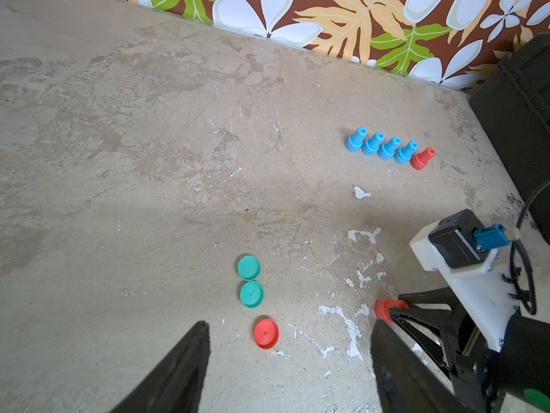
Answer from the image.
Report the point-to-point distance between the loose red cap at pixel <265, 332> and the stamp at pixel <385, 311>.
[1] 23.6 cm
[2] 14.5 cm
2
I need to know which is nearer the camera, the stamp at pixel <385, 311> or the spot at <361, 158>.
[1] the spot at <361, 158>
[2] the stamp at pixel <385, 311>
2
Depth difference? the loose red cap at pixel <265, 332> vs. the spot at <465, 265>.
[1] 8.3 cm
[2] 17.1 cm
1
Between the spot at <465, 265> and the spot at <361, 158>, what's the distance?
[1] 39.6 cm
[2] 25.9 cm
2
